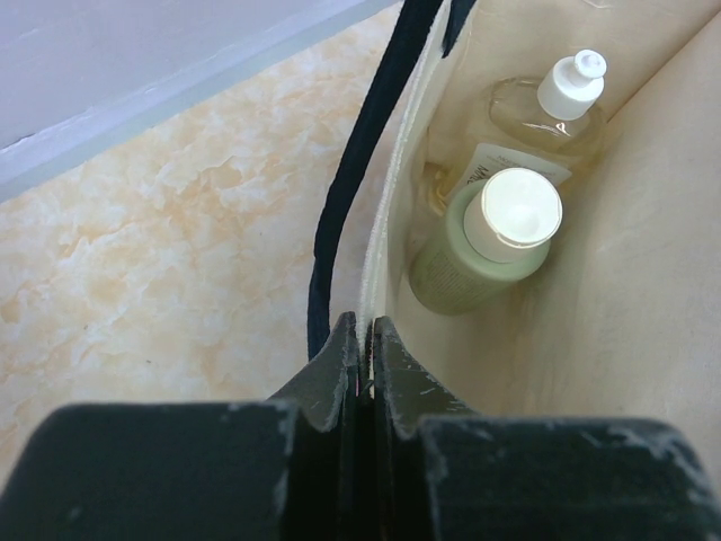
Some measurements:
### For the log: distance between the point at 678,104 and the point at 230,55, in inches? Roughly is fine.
I get 15 in.

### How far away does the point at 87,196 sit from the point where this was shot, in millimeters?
Approximately 381 mm.

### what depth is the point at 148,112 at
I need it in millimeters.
About 410 mm from the camera.

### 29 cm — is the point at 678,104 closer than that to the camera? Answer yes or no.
Yes.

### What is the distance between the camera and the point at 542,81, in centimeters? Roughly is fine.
Around 26 cm.

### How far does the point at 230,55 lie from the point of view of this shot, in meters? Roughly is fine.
The depth is 0.44 m.

